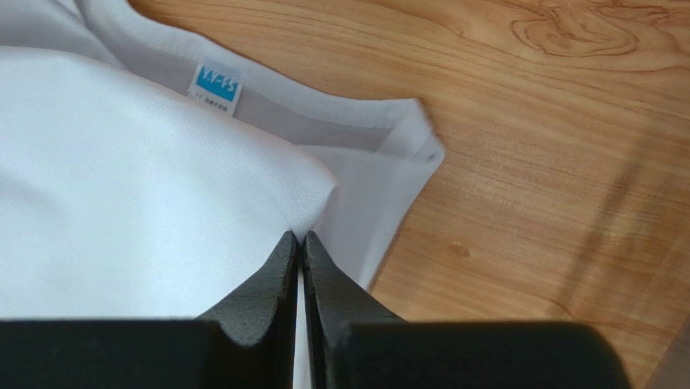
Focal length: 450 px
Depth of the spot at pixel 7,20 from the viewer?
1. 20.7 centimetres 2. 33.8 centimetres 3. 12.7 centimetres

1

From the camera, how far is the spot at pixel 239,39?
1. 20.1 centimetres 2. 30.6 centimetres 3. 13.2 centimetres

1

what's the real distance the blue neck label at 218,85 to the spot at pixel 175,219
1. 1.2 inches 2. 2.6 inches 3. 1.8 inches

2

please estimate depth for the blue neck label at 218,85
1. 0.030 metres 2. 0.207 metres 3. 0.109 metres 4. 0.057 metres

2

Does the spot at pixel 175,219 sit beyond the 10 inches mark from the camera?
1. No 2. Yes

1

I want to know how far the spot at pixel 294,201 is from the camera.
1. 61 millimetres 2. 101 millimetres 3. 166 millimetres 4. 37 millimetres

3

